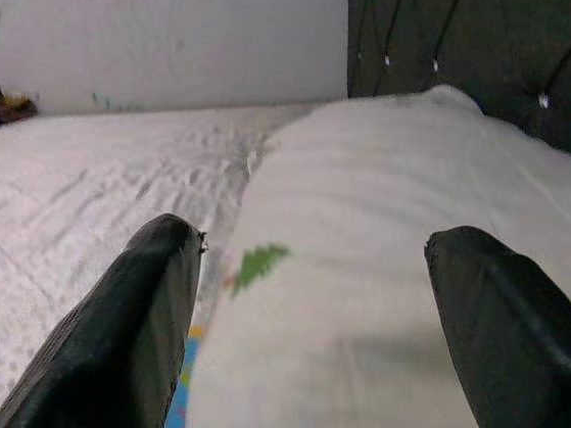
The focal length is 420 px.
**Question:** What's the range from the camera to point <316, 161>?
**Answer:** 33.4 cm or so.

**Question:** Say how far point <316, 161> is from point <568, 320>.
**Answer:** 27.8 cm

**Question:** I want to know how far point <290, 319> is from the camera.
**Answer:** The camera is 20.5 cm from point <290, 319>.

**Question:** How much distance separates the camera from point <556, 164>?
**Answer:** Its depth is about 27.3 cm.

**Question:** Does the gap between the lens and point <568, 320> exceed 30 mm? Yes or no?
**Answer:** Yes

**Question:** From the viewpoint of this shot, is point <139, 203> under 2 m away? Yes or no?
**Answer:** Yes

